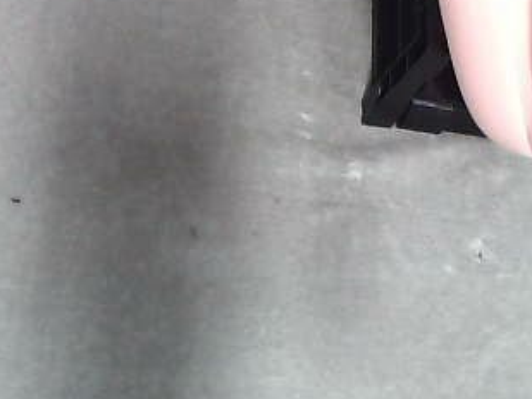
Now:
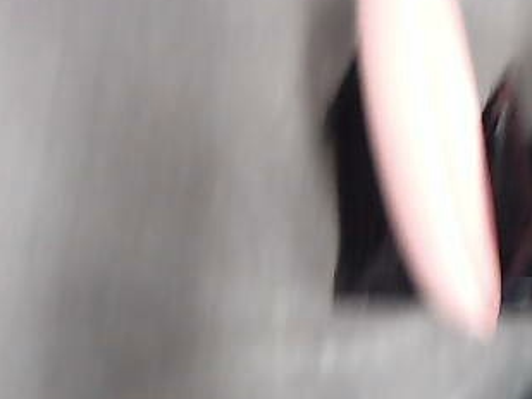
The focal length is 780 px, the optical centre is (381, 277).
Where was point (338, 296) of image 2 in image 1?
[368, 111]
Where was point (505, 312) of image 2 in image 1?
out of view
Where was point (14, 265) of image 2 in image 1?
[22, 41]
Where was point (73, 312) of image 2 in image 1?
[85, 98]
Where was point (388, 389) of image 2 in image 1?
[413, 214]
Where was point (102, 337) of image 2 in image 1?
[116, 129]
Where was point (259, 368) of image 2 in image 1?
[280, 179]
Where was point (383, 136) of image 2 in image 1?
out of view
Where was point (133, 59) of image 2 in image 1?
out of view
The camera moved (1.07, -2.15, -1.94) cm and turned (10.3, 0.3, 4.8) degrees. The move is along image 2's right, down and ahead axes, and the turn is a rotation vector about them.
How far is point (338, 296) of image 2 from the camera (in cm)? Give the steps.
In image 1: (368, 111)
Lens distortion: small
Without the rotation = (368, 111) rotated by (-10.3, -0.3, -4.8) degrees = (356, 255)
Disparity in y = 255 - 296 = -41 px
Pixels from centre = 255 - 277 = -22 px
Depth = (focal length * move down - pixels from centre * move ahead) / disparity = (780 * (-2.15) - (-22) * (-1.94)) / (-41) = (-1677 - 42.68) / (-41) = -1719.68 / (-41) = 41.9 cm
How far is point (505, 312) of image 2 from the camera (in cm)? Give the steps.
In image 1: out of view, so can't triangulate
Estimated depth ≈ 45.5 cm
